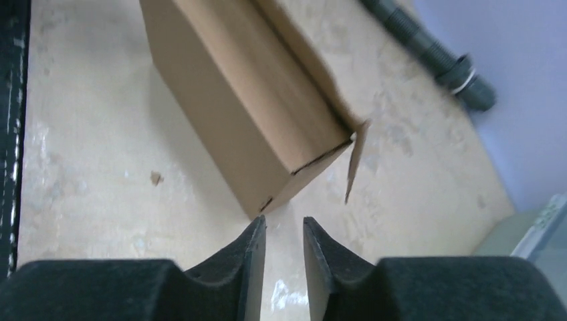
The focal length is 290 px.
Query: Please say whether the box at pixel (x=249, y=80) lies to the right of the robot's hand.
a) Yes
b) No
Result: b)
